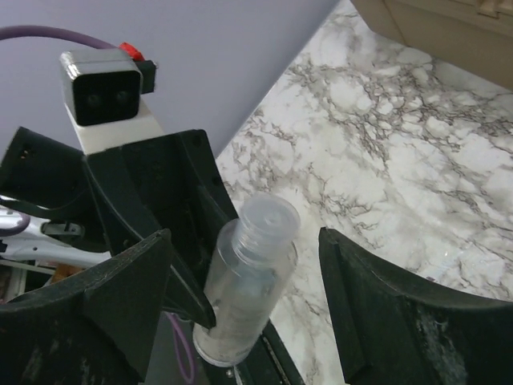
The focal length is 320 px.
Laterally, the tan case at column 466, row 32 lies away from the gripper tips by 22.8 cm to the right.
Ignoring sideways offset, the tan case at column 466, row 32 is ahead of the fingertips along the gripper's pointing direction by 26.3 cm.
